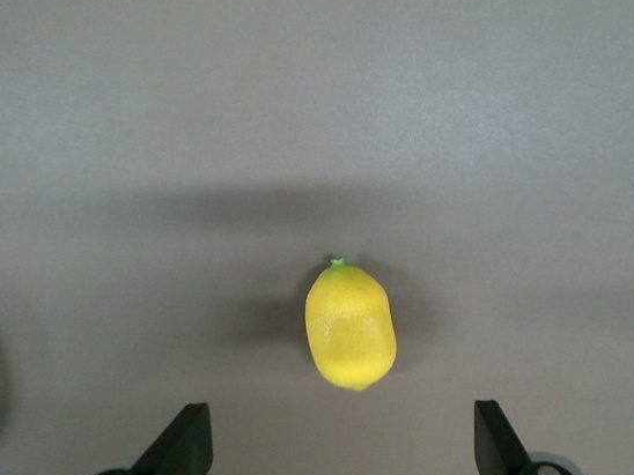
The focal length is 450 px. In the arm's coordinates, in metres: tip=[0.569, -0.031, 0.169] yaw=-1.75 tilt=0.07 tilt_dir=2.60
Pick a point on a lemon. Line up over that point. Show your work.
Lemon: pixel (348, 326)
Spot straight below the gripper: (359, 300)
Error right in the picture ≈ -0.007 m
Error up in the picture ≈ -0.014 m
Picture right, in the arm's axes = (cos(yaw), sin(yaw)) = (cos(-1.75), sin(-1.75)) = (-0.178, -0.984)
Picture up, in the arm's axes = (-sin(yaw), cos(yaw)) = (0.984, -0.178)
Move = error right × picture right + error up × picture up = -0.007 × (-0.178, -0.984) + (-0.014) × (0.984, -0.178) = (-0.013, 0.009) m
Target = tip + move = (0.569, -0.031) + (-0.013, 0.009) = (0.556, -0.022) m
Distance to move = √((-0.013)² + 0.009²) = 0.016 m
Already lined up (within 0.02 m)? 0.016 < 0.02, so yes
